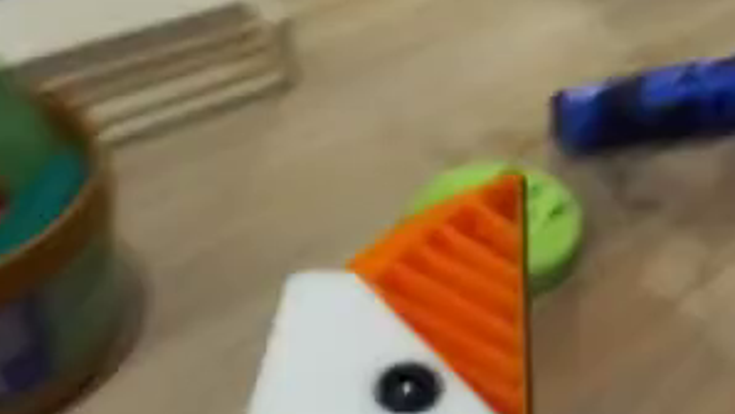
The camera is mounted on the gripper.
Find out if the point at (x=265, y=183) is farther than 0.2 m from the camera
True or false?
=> True
